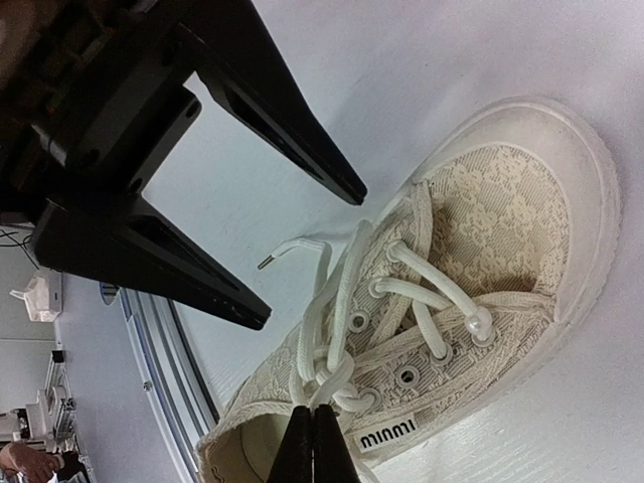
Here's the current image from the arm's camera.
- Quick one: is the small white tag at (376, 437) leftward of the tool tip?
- no
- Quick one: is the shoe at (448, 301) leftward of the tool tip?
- no
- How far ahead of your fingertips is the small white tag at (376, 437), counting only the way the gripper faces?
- 0.010m
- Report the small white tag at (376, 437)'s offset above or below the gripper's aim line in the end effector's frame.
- down: 0.030m
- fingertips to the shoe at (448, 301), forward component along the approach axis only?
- 0.033m
